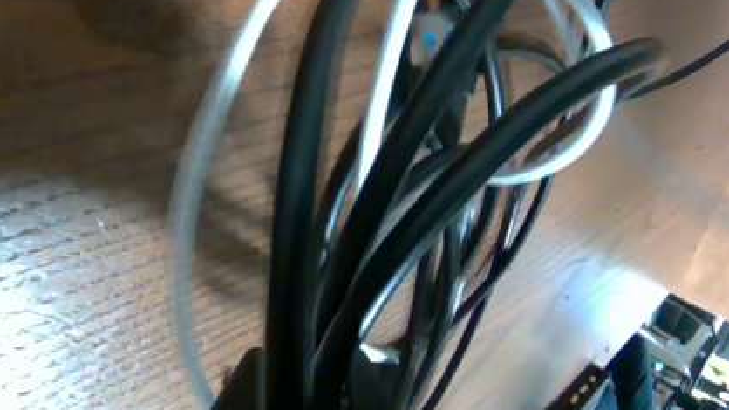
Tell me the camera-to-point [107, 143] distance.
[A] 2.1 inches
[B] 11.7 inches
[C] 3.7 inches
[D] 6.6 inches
[C] 3.7 inches
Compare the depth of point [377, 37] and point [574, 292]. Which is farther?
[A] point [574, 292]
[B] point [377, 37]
[A] point [574, 292]
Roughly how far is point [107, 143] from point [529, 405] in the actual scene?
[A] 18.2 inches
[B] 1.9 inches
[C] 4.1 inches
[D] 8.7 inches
[A] 18.2 inches
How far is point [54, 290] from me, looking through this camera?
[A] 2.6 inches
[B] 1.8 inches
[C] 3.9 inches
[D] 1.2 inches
[C] 3.9 inches
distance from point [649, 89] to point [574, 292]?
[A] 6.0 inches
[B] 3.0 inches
[A] 6.0 inches
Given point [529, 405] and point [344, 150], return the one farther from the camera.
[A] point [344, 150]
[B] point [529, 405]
[B] point [529, 405]
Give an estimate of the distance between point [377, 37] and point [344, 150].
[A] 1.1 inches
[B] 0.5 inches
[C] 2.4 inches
[A] 1.1 inches
